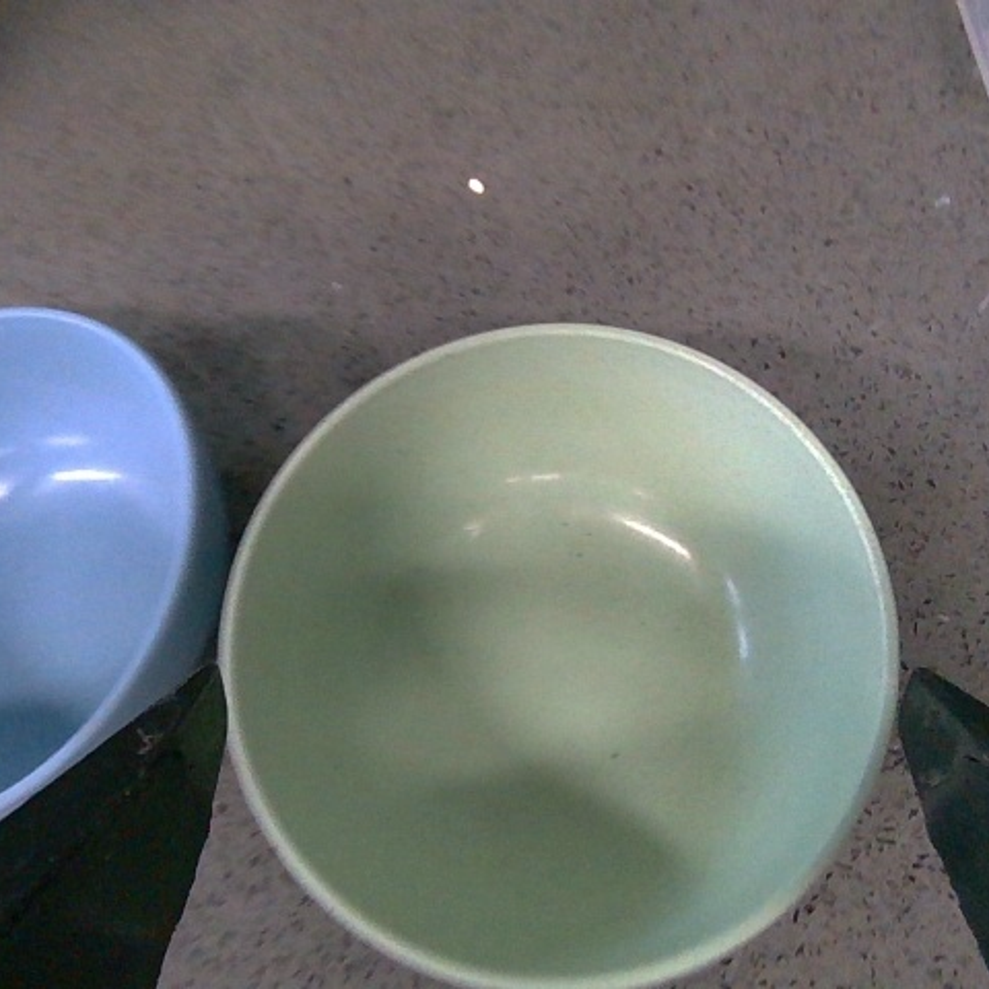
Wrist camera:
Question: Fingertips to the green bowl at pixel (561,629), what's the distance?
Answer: 4.5 inches

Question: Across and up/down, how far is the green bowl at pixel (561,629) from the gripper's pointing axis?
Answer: 0.5 inches to the right, 2.6 inches down

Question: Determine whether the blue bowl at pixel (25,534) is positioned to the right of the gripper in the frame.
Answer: no

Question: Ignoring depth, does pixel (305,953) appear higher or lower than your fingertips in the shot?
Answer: lower

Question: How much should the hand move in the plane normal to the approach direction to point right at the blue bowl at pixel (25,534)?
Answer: 5.8 inches to the left, 2.5 inches down

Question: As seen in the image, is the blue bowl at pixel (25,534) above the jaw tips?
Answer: yes

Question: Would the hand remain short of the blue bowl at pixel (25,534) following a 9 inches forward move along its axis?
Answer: no

